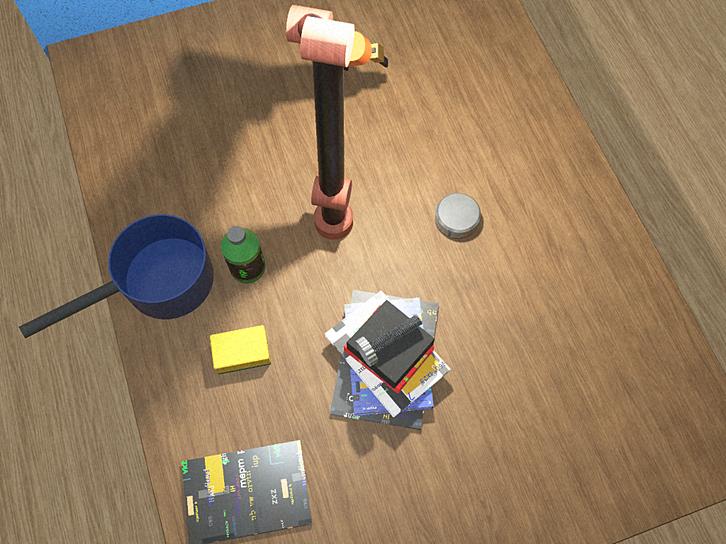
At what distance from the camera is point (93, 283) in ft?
7.741

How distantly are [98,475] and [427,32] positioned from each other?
59.03 inches

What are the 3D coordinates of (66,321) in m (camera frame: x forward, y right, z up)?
(2.312, -0.909, -0.151)

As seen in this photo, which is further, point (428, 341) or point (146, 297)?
point (146, 297)

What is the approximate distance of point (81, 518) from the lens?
2.090 metres

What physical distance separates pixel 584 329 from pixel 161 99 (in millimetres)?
963

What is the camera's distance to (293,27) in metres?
1.165

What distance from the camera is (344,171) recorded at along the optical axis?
149.8 centimetres

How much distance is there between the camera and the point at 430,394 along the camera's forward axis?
4.251ft

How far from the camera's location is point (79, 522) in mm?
2087

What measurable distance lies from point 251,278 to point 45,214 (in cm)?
136.2

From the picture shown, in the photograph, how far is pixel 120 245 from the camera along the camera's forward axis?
1.352 m

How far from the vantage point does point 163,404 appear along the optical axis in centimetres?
131.7

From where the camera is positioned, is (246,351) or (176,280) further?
(176,280)

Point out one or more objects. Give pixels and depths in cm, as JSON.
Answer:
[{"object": "pot", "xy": [148, 272], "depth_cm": 140.9}, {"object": "box", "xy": [395, 352], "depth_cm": 124.4}]

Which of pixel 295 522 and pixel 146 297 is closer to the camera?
pixel 295 522

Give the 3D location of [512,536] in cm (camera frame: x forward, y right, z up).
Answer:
(123.6, 24.5, -43.5)

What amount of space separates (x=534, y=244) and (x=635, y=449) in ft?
1.347
